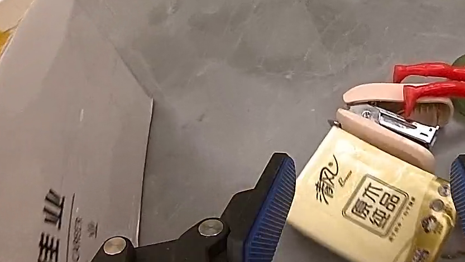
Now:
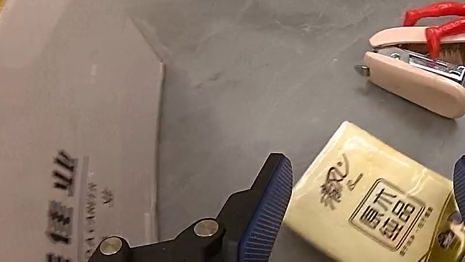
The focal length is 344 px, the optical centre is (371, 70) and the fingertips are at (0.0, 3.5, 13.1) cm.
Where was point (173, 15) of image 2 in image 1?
[166, 51]
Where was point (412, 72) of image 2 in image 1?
[379, 133]
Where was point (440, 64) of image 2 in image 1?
[411, 124]
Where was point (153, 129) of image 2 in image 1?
[140, 164]
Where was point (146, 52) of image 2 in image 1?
[136, 91]
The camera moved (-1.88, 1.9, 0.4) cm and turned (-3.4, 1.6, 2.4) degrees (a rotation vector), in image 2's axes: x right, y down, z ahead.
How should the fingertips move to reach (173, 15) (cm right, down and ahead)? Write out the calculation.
In image 1: (166, 51)
Lens distortion: too large to triangulate
Estimated depth ≈ 22.8 cm
Right of the camera ≈ -15.1 cm
Down from the camera ≈ -4.2 cm
From the fingertips = (right, down, depth) − fingertips = (-15.1, -4.2, 22.8) − (0.0, 3.5, 13.1) = (-15.1, -7.7, 9.7) cm
Between the fingers? no
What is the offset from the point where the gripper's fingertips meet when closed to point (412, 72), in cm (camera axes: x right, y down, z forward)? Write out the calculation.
In image 1: (379, 133)
Lens distortion: small
Without the rotation = (379, 133) rotated by (3.4, -1.6, -2.4) degrees = (372, 112)
Shift in x = 372 − 412 = -40 px
Pixels from centre = 372 − 371 = 1 px
Depth = (focal length × move right − pixels from centre × move ahead) ÷ shift = (344 × (-1.88) − 1 × 0.4) ÷ (-40) = (-646.72 − 0.4) ÷ (-40) = -647.12 ÷ (-40) = 16.2 cm
Right of the camera = (x − centre x) × depth ÷ focal length = (412 − 371) × 16.2 ÷ 344 = 1.9 cm
Down from the camera = (y − centre y) × depth ÷ focal length = (72 − 70) × 16.2 ÷ 344 = 0.1 cm
From the fingertips = (right, down, depth) − fingertips = (1.9, 0.1, 16.2) − (0.0, 3.5, 13.1) = (1.9, -3.4, 3.1) cm
Between the fingers? no
